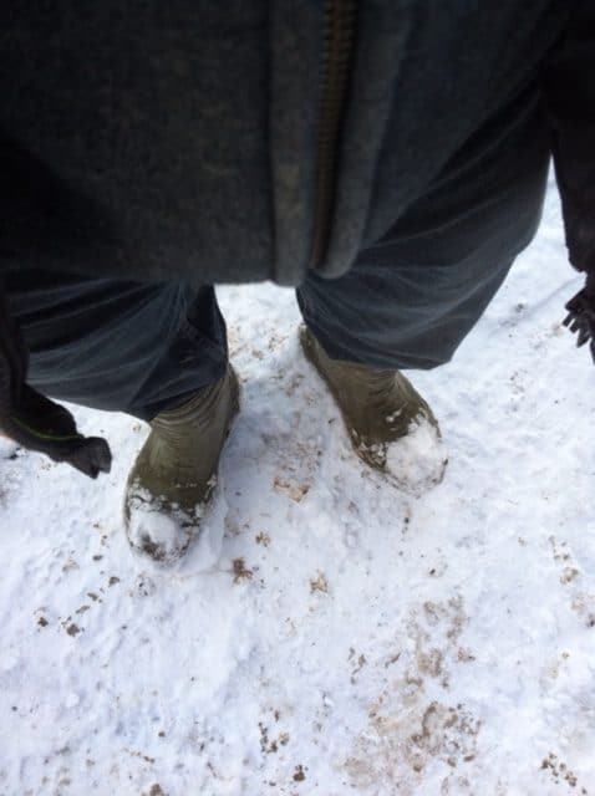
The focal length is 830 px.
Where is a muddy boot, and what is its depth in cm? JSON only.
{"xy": [179, 472], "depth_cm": 108.4}
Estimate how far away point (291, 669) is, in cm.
105.1
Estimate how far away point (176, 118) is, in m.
0.52
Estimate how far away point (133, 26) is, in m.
0.50
